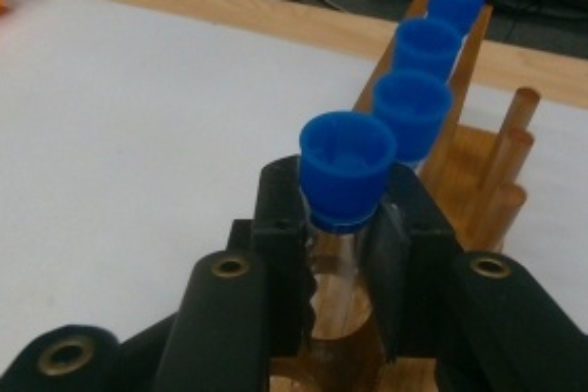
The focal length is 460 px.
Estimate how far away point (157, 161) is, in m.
0.27
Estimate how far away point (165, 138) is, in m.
0.28
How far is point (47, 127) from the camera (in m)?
0.29
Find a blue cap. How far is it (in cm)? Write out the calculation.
Location: (348, 146)
Endpoints: (347, 112), (347, 230)
Apparent size = 230 − 112 = 118 px
Actual size ≈ 2.2 cm
Distance from the camera = focal length × actual size / apparent size = 460 × 2.2 / 118 = 8.6 cm
